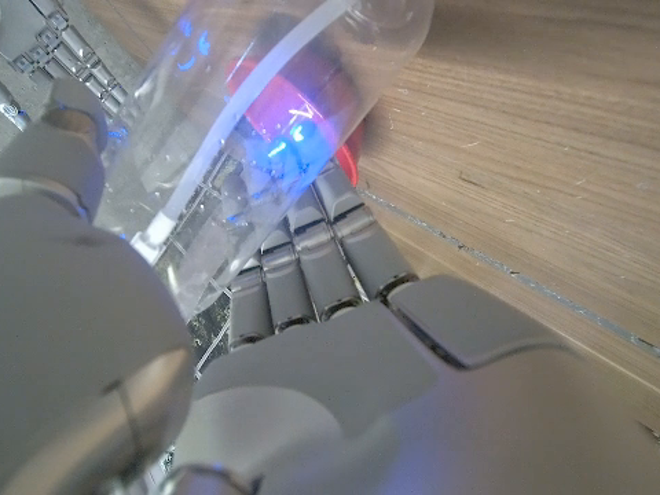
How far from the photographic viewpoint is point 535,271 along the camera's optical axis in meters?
0.352

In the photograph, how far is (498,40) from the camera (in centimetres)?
17.8

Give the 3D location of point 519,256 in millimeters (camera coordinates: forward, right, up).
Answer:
(348, 188, -9)

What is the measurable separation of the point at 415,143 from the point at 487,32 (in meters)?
0.120

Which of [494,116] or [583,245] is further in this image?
[583,245]

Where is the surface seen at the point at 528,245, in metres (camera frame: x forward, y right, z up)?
(0.320, 0.181, 0.001)

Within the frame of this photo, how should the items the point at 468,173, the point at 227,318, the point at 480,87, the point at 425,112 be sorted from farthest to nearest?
1. the point at 227,318
2. the point at 468,173
3. the point at 425,112
4. the point at 480,87

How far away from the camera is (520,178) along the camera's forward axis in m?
0.253

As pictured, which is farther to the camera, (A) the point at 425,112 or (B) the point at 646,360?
(B) the point at 646,360

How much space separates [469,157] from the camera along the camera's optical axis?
0.267 metres

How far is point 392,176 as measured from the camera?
1.239 feet

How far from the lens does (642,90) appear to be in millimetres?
161

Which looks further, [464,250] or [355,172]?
[464,250]

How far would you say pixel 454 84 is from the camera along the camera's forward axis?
8.57 inches

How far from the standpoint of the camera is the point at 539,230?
0.291 meters

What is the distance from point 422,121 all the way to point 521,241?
5.79 inches

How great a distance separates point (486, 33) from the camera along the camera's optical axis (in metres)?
0.179

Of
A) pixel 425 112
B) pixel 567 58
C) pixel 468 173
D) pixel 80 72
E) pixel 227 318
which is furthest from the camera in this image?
pixel 227 318

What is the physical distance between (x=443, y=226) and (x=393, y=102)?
17.8 centimetres

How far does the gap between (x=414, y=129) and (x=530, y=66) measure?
10.5cm

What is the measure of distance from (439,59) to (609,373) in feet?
1.480

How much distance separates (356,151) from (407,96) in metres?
0.057

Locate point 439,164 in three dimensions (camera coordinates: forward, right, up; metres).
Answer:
(0.300, 0.096, 0.069)
